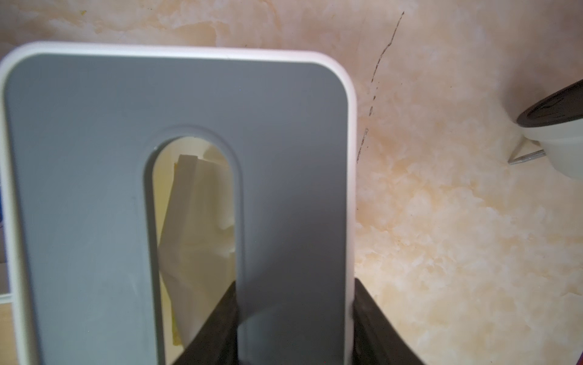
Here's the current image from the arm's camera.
[request] please estimate depth for the surface at <89, 303>
[reply] 3.1 inches
[request] please estimate depth for the surface at <462, 249>
[reply] 8.5 inches
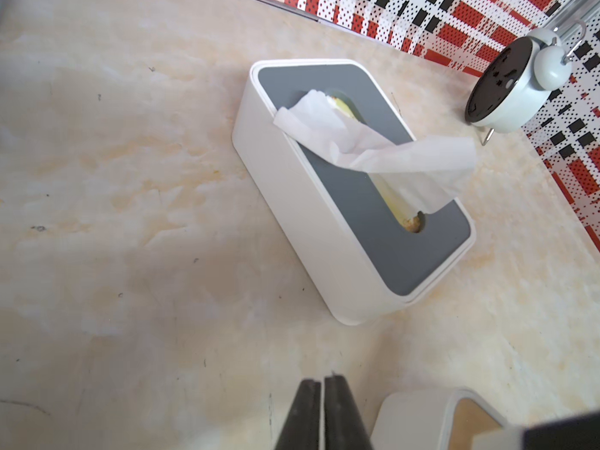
[request] please estimate depth for the surface at <595, 360>
[reply] 12.6 inches
[request] please estimate depth for the surface at <85, 377>
[reply] 5.6 inches
